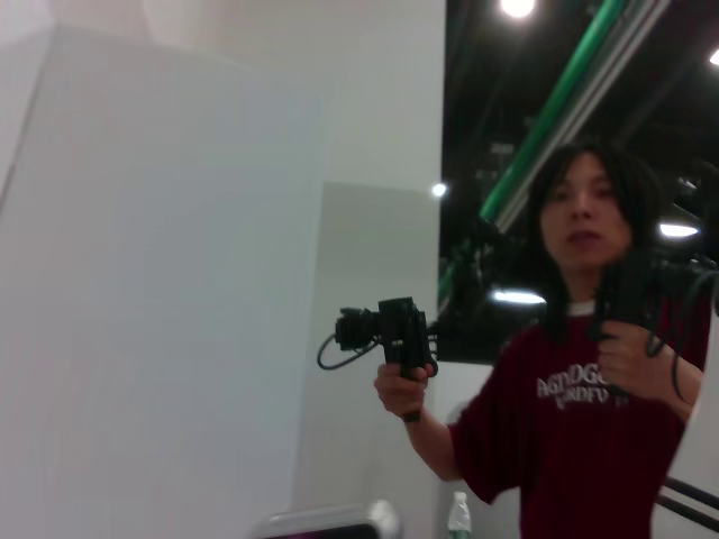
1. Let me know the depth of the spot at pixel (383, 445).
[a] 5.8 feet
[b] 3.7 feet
a
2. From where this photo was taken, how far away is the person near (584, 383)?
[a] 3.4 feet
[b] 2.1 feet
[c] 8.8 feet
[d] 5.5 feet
a
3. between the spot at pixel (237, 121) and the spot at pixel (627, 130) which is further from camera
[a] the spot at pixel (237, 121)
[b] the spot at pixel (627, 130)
b
